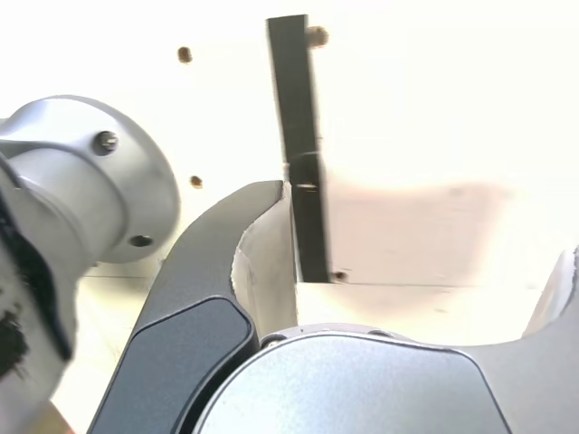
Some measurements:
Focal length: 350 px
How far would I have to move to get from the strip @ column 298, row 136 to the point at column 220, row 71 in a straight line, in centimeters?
4.9 centimeters.

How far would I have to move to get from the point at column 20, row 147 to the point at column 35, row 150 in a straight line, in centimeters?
0.8 centimeters.

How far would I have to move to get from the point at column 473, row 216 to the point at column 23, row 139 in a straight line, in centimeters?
23.5 centimeters.

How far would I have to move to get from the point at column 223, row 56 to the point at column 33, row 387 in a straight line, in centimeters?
16.2 centimeters.

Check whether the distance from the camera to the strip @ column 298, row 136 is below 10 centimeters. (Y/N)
N.

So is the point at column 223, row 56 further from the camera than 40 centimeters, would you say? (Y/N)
N.

